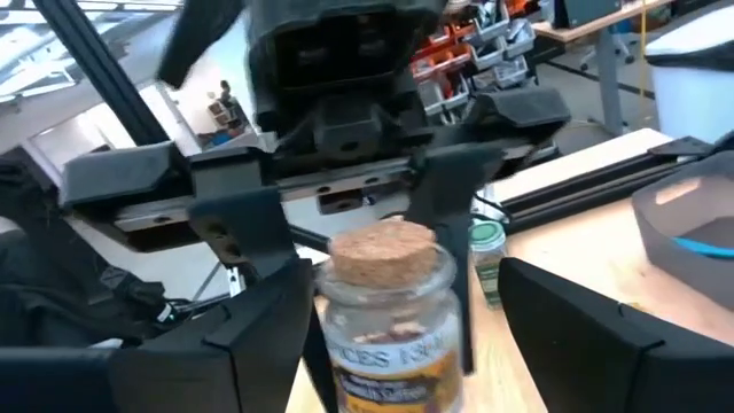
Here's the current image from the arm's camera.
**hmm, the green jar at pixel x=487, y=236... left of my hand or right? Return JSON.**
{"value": "right"}

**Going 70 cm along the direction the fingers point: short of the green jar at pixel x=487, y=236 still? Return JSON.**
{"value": false}

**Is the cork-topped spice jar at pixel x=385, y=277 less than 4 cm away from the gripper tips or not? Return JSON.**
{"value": true}

